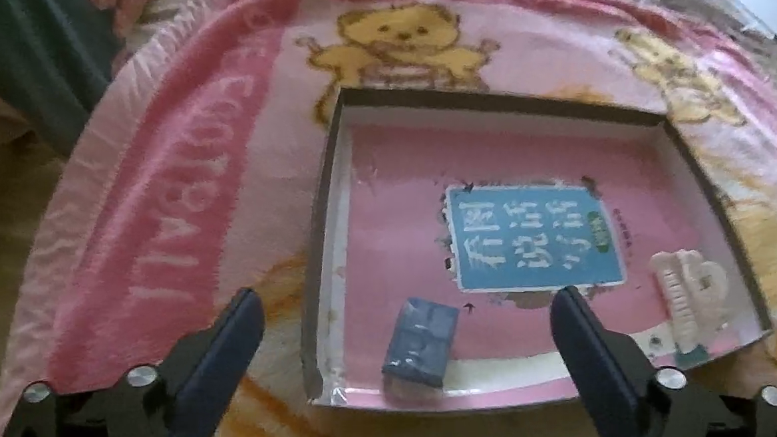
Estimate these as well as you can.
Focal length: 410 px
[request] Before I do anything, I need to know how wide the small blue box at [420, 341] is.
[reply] 3.0 cm
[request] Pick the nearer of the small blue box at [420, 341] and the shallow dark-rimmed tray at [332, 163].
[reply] the small blue box
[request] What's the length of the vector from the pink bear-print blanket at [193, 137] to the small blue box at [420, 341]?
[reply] 24.1 cm
